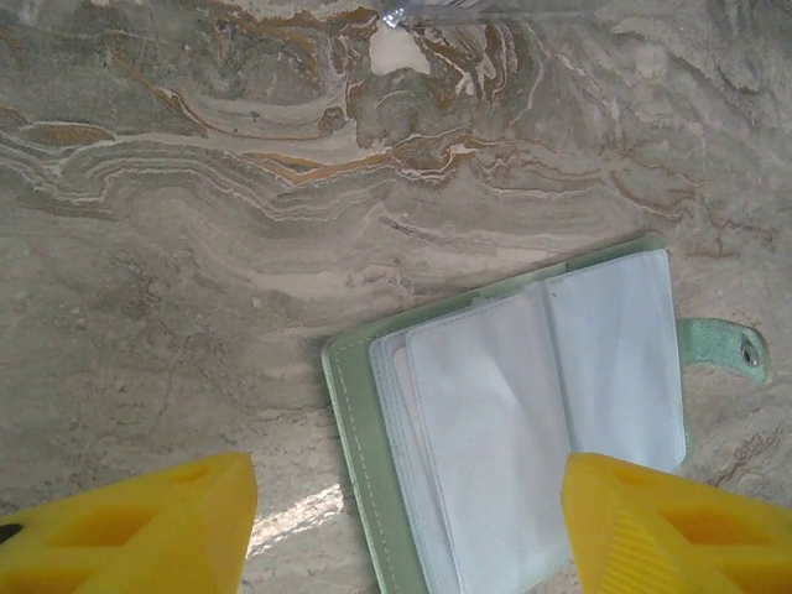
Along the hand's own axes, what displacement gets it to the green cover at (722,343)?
Right: 14.9 cm, down: 4.6 cm, forward: 13.0 cm
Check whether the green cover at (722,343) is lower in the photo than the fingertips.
No
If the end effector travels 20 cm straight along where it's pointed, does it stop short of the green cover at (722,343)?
No
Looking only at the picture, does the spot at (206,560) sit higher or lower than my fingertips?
Lower
